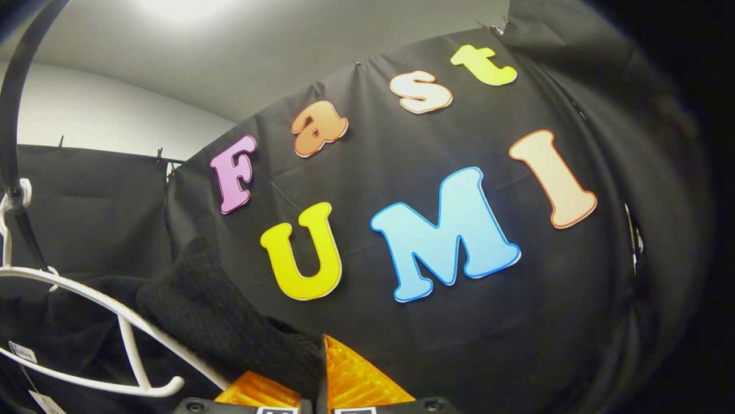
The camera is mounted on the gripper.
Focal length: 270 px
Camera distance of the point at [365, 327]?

627 millimeters

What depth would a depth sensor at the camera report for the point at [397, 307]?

621 millimeters

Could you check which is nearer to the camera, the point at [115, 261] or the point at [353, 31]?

the point at [115, 261]

